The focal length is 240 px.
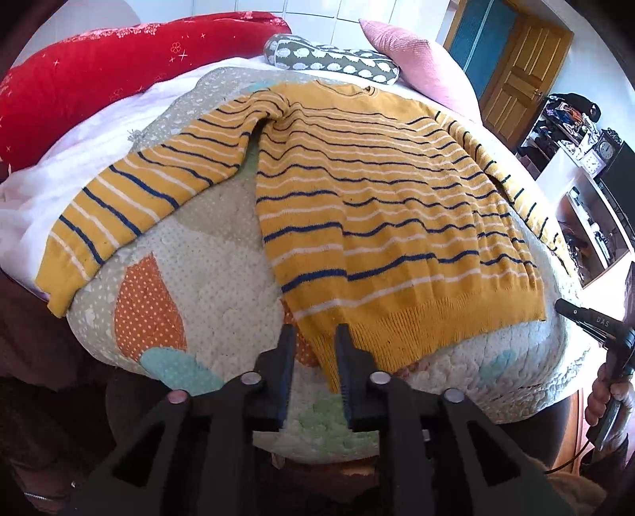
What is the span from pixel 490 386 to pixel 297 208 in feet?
0.827

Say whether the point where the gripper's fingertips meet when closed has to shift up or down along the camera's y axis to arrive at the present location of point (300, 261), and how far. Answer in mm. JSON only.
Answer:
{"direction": "up", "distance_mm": 39}

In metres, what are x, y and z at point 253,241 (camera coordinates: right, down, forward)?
(-0.050, -0.020, 0.191)

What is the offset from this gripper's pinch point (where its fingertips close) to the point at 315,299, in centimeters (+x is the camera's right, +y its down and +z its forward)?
(0.0, -1.3, 2.9)

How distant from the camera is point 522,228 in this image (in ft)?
0.969

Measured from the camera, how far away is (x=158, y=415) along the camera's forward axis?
0.054 metres

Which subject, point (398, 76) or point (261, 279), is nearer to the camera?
point (261, 279)

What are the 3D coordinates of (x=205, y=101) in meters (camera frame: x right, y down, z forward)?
(-0.197, -0.298, 0.333)

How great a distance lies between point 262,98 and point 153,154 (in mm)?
165

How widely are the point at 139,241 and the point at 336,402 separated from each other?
208mm

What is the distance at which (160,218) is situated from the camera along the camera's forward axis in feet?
0.582

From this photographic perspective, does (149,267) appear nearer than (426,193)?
Yes

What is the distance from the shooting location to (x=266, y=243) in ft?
0.602

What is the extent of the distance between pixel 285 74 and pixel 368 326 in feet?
1.907

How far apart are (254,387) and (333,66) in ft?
2.502

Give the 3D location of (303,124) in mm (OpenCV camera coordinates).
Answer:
(-15, -189, 284)

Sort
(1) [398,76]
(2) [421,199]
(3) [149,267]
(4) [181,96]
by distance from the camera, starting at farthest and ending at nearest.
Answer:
(1) [398,76]
(4) [181,96]
(2) [421,199]
(3) [149,267]

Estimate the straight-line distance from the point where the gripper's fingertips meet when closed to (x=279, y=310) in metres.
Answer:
0.048

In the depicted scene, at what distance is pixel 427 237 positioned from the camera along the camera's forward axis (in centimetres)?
20.6

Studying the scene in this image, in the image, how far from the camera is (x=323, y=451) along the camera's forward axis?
17.2cm

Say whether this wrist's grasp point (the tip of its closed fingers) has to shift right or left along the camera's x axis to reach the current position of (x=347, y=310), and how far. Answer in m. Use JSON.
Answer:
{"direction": "right", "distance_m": 0.021}

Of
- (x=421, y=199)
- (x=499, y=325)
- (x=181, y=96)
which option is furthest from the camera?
(x=181, y=96)

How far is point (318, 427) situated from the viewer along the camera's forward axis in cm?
16.5

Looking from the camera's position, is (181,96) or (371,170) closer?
(371,170)

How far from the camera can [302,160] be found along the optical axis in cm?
23.4

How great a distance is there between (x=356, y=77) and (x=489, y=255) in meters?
0.652

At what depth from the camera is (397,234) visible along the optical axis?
0.652 feet
